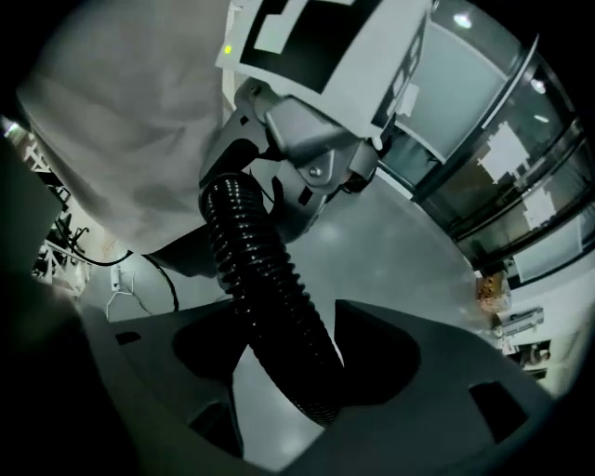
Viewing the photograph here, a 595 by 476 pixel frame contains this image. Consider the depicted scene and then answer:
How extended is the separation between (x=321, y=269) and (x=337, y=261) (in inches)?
6.45

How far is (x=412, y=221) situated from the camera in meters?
1.479

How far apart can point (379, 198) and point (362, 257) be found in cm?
90.4

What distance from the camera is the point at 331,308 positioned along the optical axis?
3.029ft

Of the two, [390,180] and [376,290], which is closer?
[376,290]

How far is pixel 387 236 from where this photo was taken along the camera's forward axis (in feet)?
4.288

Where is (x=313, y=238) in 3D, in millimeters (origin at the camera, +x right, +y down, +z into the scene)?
(183, 54, 1190)

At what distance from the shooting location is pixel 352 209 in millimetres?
1413

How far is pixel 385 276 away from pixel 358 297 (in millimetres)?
355

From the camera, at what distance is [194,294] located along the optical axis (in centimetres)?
82.1

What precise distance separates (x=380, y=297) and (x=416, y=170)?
1688 millimetres

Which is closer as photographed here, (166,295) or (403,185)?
(166,295)

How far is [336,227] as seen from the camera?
1.277m

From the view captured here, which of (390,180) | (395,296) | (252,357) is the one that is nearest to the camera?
(252,357)

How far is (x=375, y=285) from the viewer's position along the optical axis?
1051mm

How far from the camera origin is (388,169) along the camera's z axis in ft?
5.569

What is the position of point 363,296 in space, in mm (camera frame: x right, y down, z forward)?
(576, 516, 1003)
